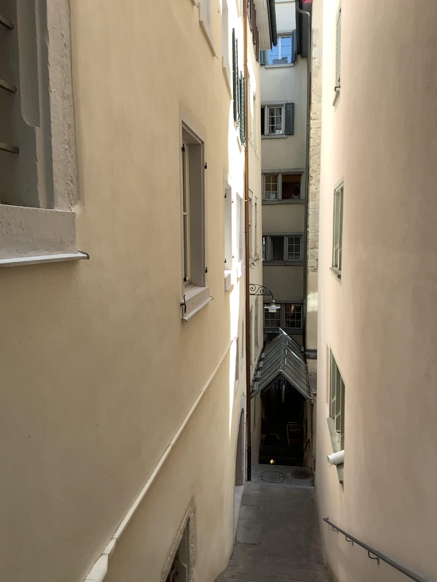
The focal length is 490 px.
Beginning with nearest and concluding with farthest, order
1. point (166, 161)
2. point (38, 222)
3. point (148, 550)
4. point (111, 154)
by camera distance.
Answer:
point (38, 222)
point (111, 154)
point (148, 550)
point (166, 161)

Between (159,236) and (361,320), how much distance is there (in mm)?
2084

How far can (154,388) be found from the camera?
337 centimetres

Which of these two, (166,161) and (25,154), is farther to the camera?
(166,161)

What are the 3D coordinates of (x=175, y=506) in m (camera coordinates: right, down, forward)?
(-0.37, 1.83, 4.06)

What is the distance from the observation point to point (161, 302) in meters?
3.55

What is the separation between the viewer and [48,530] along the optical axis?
6.21ft

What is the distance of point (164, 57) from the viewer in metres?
3.49

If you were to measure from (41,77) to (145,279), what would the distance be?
4.85 ft

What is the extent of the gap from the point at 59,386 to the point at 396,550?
8.21 feet

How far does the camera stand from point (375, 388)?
3898mm

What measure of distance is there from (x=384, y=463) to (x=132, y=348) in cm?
201

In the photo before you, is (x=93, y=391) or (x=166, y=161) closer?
(x=93, y=391)

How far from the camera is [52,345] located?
1.90 meters

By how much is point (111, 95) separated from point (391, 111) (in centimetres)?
205

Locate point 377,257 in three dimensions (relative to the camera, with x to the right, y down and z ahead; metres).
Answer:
(1.24, -0.25, 3.80)

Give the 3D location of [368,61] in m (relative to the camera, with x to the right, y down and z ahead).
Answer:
(1.26, -1.93, 4.11)

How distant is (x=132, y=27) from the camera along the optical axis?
2.75m

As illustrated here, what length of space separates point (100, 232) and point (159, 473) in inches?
80.7

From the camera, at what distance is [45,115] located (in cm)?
187

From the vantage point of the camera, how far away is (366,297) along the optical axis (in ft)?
13.9

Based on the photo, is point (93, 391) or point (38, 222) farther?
point (93, 391)

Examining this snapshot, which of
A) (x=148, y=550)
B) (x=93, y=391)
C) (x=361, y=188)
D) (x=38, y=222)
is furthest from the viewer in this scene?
(x=361, y=188)
